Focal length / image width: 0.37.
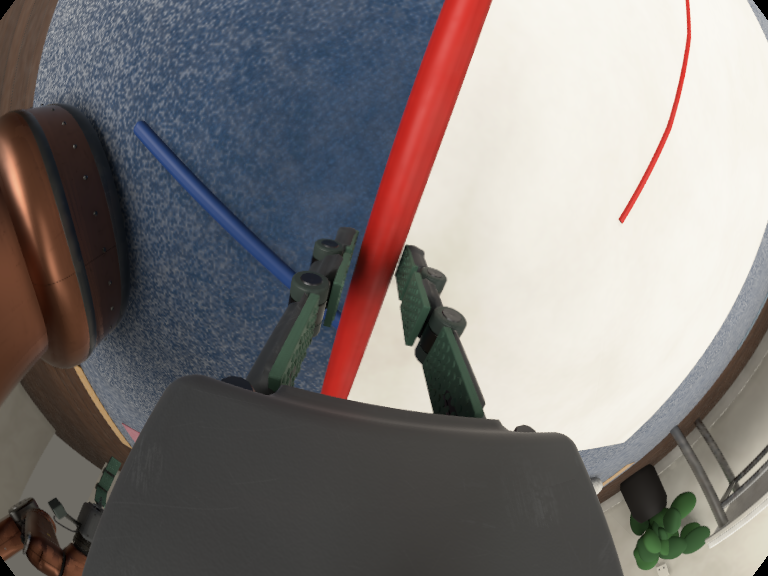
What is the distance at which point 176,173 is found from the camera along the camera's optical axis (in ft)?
0.952

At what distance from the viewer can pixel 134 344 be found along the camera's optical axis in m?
0.463

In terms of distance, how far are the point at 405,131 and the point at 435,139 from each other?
16 millimetres

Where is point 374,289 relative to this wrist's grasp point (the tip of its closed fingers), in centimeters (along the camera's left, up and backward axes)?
(0.2, -1.4, -0.3)

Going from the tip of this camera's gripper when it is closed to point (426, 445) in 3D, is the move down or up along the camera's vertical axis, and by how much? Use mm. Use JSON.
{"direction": "down", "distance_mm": 40}

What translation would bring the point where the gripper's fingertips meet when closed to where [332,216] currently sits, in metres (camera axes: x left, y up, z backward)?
(0.061, 0.078, -0.177)

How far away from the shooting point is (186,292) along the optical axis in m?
0.398

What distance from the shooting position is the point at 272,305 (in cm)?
41.2

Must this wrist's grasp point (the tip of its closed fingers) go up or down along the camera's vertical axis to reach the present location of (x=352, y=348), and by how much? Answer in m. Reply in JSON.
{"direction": "down", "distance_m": 0.056}

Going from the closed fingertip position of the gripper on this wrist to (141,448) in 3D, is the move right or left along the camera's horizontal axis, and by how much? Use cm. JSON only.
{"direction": "left", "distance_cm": 3.1}

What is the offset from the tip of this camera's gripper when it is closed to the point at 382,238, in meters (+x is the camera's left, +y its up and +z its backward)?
(-0.003, 0.015, 0.014)

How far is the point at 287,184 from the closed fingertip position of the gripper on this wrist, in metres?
0.226

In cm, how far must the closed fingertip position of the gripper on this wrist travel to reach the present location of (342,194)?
19.9

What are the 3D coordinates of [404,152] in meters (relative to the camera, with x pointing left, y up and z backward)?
(-0.010, 0.069, -0.133)

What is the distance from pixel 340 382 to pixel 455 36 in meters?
0.244

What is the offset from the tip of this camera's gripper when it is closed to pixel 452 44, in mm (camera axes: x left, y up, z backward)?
(-38, 109, 69)

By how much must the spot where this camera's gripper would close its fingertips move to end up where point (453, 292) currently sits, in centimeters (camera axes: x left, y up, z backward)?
(-9.9, -1.9, -20.6)

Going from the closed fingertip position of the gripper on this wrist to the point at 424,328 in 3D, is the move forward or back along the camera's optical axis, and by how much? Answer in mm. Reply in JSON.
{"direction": "back", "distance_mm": 35}

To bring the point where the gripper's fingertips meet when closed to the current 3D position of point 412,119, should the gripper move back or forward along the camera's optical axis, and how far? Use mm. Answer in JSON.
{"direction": "back", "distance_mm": 45}

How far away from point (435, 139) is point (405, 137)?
0.016 m
